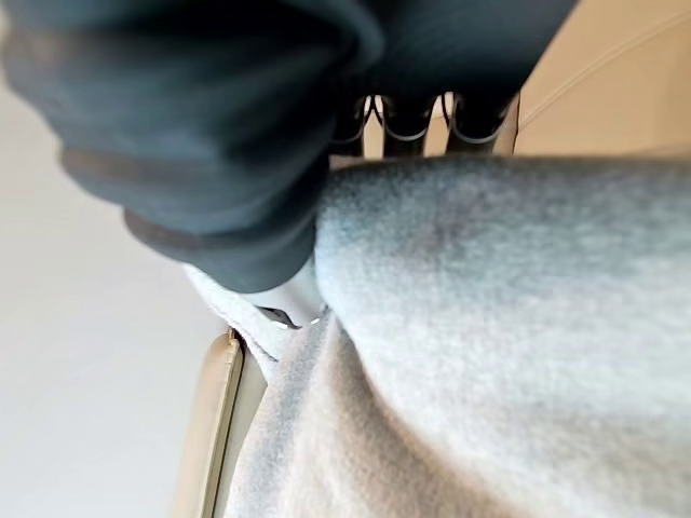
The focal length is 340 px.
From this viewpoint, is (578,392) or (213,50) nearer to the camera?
(213,50)

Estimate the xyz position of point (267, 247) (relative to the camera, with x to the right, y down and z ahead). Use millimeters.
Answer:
(-14, -6, 72)

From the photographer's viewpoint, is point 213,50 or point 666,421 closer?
point 213,50

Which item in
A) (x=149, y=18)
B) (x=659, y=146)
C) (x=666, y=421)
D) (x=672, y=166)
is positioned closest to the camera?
(x=149, y=18)

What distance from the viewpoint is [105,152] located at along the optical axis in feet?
0.168

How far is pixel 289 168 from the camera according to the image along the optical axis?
62 millimetres

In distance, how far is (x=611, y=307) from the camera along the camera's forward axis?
0.268 ft

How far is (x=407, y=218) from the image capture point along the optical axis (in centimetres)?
8.9

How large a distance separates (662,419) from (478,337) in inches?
1.84

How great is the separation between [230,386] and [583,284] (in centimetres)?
55.0

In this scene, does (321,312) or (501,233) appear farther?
(321,312)

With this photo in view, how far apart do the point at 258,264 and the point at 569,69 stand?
0.549 m

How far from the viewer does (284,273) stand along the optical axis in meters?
0.088

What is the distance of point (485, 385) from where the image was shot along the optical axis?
10.2cm

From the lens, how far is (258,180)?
57 millimetres

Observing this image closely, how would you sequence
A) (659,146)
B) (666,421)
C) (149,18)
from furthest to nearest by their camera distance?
(659,146), (666,421), (149,18)

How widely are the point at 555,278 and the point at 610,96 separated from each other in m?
0.435

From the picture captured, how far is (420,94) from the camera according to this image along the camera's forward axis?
8.3 cm

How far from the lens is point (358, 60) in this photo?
6.4cm

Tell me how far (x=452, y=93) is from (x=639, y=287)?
0.062 metres

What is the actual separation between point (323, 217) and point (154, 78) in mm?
53

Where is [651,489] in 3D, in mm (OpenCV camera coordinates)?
(82, 55, 86)

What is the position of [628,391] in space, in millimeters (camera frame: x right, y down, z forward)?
(75, 29, 86)
